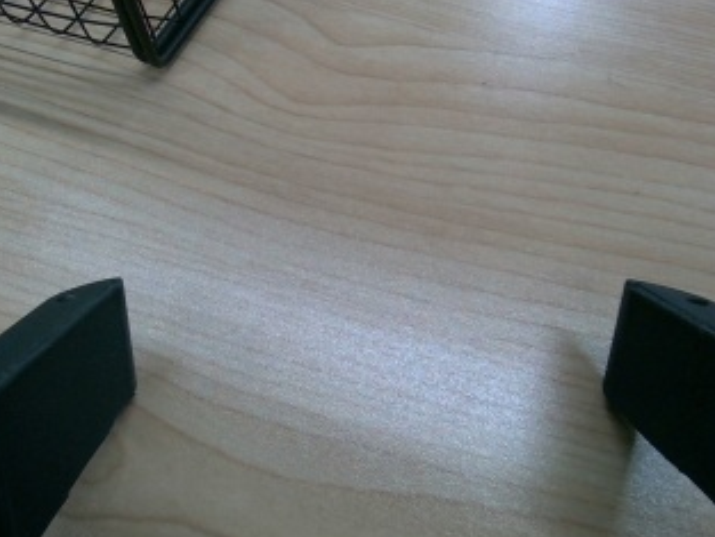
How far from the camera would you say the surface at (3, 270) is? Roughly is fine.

106 mm.

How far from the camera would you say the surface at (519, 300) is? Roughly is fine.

109 mm.

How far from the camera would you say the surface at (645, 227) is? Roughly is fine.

120 mm.

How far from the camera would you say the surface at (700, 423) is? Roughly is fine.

72 mm.

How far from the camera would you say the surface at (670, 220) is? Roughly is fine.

121 mm.

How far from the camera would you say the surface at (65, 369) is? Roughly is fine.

62 mm.

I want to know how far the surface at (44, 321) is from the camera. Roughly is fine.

63 mm.

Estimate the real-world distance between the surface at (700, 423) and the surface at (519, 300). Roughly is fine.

42 mm.

